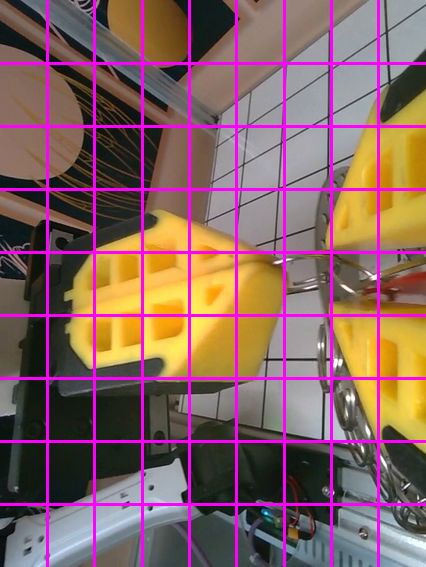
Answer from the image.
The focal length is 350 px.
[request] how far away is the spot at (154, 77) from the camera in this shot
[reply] I'd say 81.1 cm.
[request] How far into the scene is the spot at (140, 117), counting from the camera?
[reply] 79.8 cm from the camera.
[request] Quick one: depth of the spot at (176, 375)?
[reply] 8.7 cm or so.
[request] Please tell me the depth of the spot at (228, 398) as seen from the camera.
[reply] About 57.0 cm from the camera.
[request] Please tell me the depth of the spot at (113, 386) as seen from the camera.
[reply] The depth is 9.3 cm.
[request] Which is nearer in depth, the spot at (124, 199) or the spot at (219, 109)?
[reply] The spot at (124, 199), it seems.
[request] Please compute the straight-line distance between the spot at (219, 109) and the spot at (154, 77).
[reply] Straight line: 18.1 cm.
